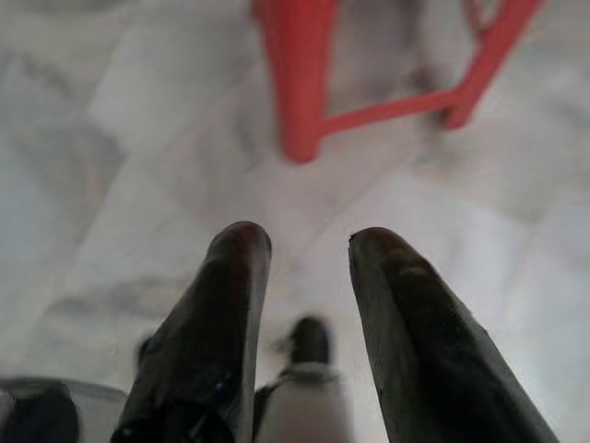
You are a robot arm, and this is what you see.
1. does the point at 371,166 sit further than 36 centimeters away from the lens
yes
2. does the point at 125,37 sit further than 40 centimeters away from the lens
yes
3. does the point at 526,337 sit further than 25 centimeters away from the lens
yes
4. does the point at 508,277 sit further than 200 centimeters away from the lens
no
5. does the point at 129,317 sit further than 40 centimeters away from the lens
yes
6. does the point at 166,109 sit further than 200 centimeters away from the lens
no
